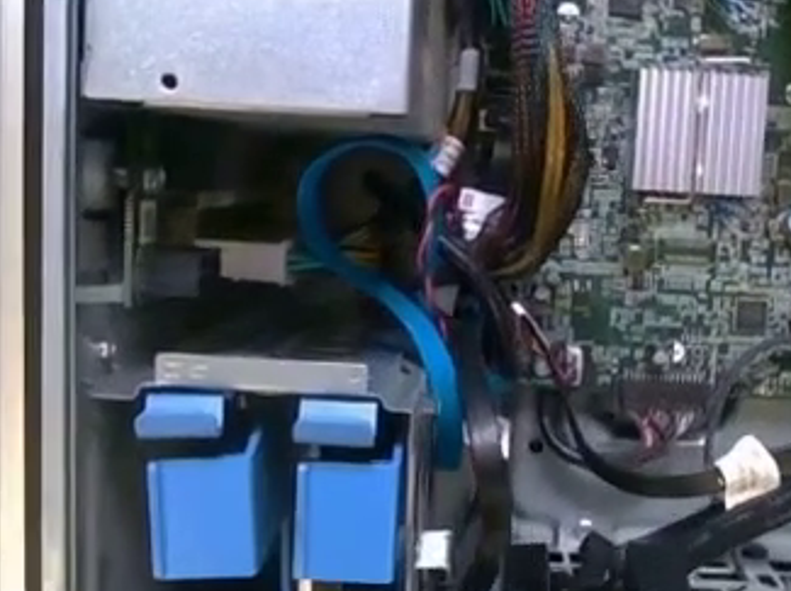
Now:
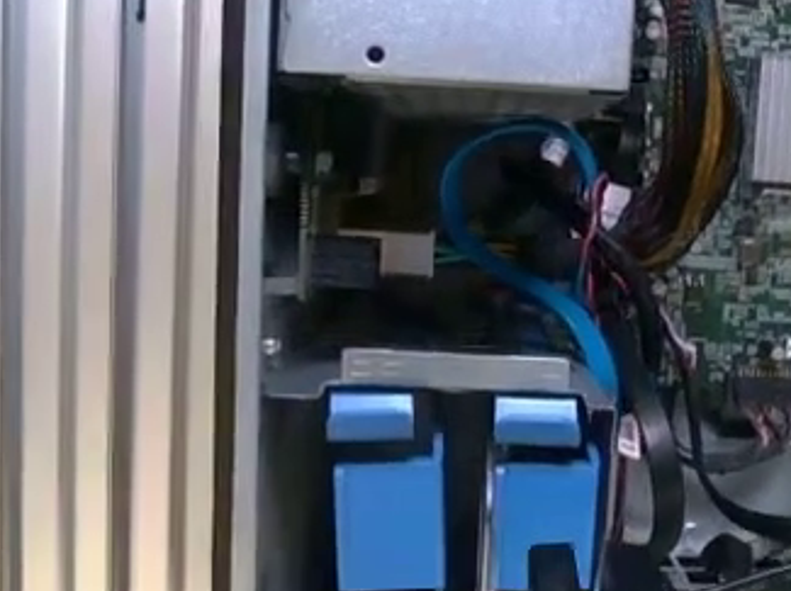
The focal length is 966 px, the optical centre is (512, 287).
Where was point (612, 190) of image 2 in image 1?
[479, 200]
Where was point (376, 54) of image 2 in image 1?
[169, 81]
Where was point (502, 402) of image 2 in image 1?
[306, 404]
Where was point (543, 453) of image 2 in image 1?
[346, 453]
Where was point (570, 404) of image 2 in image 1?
[370, 407]
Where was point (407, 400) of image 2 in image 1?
[218, 401]
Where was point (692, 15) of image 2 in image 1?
[534, 34]
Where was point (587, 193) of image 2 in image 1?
[424, 204]
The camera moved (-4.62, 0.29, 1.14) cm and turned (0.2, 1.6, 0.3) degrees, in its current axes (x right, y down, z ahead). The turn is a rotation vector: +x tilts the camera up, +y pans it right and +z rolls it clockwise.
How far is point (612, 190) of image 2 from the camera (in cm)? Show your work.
Match in image 1: (479, 200)
Lens distortion: small
Without the rotation = (479, 200) rotated by (-0.2, -1.6, -0.3) degrees = (452, 204)
Shift in x = 452 - 612 = -160 px
Pixels from centre = 452 - 512 = -60 px
Depth = (focal length * move right - pixels from centre * move ahead) / shift = (966 * (-4.62) - (-60) * 1.14) / (-160) = (-4462.92 - (-68.4)) / (-160) = -4394.52 / (-160) = 27.5 cm
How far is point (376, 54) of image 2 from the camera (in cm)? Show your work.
Match in image 1: (169, 81)
Lens distortion: small
Without the rotation = (169, 81) rotated by (-0.2, -1.6, -0.3) degrees = (137, 84)
Shift in x = 137 - 376 = -239 px
Pixels from centre = 137 - 512 = -375 px
Depth = (focal length * move right - pixels from centre * move ahead) / shift = (966 * (-4.62) - (-375) * 1.14) / (-239) = (-4462.92 - (-427.5)) / (-239) = -4035.42 / (-239) = 16.9 cm
